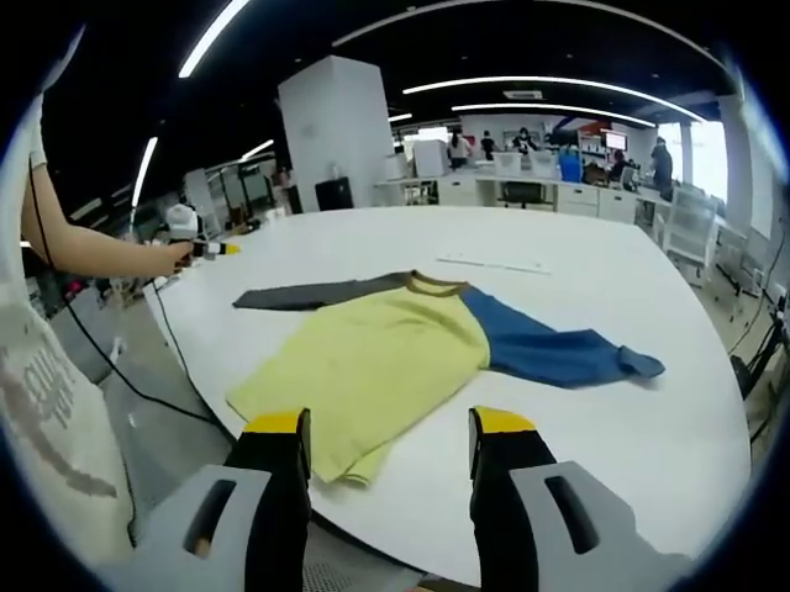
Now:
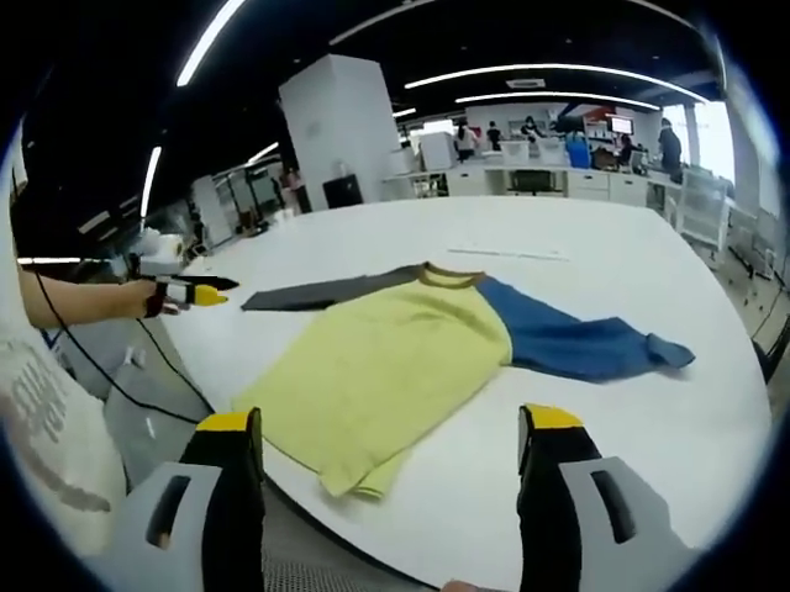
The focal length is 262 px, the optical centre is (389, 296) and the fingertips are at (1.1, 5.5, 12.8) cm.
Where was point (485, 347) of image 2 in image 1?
[465, 351]
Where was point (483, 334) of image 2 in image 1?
[463, 340]
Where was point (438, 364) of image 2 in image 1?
[421, 366]
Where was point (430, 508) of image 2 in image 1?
[411, 495]
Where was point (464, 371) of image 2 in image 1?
[445, 373]
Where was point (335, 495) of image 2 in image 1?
[326, 481]
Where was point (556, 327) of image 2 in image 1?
[532, 336]
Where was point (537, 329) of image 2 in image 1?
[515, 338]
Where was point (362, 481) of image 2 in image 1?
[350, 469]
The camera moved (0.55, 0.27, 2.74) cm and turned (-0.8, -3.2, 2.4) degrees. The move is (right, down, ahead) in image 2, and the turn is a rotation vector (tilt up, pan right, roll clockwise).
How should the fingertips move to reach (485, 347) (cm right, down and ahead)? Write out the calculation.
Same point in image 1: (465, 351)
Lens distortion: small
With the camera's turn undone = (465, 351) rotated by (0.8, 3.2, -2.4) degrees = (483, 345)
Parallax in x = 483 - 485 = -2 px, too small to triangulate
Depth ≈ 31.0 cm
Right of the camera ≈ 12.1 cm
Down from the camera ≈ 6.3 cm
From the fingertips = (right, down, depth) - fingertips = (12.1, 6.3, 31.0) - (1.1, 5.5, 12.8) = (11.0, 0.8, 18.2) cm
Between the fingers? no
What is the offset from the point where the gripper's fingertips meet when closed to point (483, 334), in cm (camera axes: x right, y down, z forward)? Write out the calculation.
Same point in image 1: (463, 340)
Lens distortion: small
With the camera's turn undone = (463, 340) rotated by (0.8, 3.2, -2.4) degrees = (481, 334)
Parallax in x = 481 - 483 = -2 px, too small to triangulate
Depth ≈ 33.3 cm
Right of the camera ≈ 12.5 cm
Down from the camera ≈ 5.1 cm
From the fingertips = (right, down, depth) - fingertips = (12.5, 5.1, 33.3) - (1.1, 5.5, 12.8) = (11.4, -0.4, 20.5) cm
Between the fingers? no
